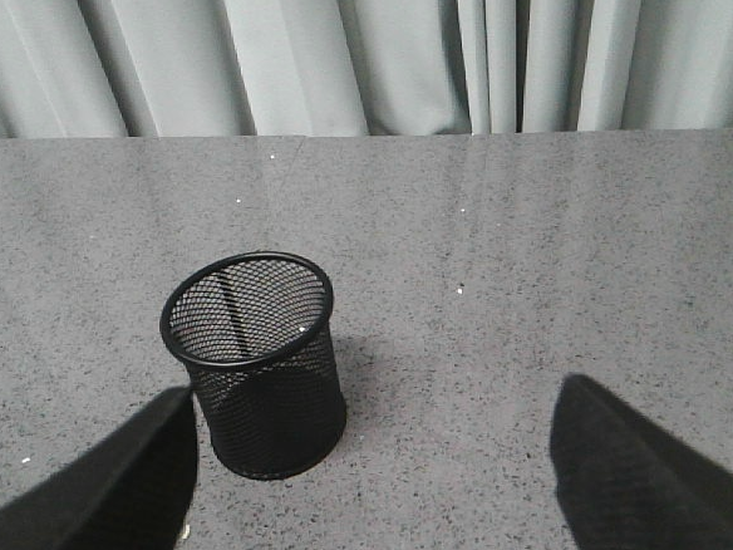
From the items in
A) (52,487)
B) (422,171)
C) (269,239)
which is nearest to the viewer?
(52,487)

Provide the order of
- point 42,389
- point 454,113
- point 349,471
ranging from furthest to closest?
point 454,113 → point 42,389 → point 349,471

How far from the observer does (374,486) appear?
1.121 ft

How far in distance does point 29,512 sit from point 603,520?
0.259 feet

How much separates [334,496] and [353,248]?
23.0 centimetres

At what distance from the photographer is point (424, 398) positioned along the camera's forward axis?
15.22 inches

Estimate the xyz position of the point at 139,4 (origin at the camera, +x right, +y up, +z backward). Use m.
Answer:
(-0.227, 0.271, -0.619)

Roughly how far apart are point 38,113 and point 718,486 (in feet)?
2.690

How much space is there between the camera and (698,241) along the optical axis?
0.485 meters

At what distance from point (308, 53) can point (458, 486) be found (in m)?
0.463

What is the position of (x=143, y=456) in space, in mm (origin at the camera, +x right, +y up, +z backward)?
(-32, -26, -89)

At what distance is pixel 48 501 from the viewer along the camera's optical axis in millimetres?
77

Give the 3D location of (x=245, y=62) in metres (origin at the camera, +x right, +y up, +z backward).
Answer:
(-0.129, 0.228, -0.657)

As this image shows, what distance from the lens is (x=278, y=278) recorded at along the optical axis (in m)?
0.362

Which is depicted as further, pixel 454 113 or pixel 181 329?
pixel 454 113

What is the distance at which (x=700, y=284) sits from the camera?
44.5 centimetres

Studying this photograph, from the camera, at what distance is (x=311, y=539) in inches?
12.66

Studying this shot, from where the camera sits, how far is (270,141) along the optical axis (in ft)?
2.257

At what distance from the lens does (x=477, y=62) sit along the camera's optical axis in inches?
25.13

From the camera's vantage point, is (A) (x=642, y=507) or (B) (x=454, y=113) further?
(B) (x=454, y=113)

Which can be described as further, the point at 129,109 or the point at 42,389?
the point at 129,109

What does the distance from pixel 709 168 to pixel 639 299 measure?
0.695 ft

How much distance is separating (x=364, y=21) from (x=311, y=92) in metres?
0.093
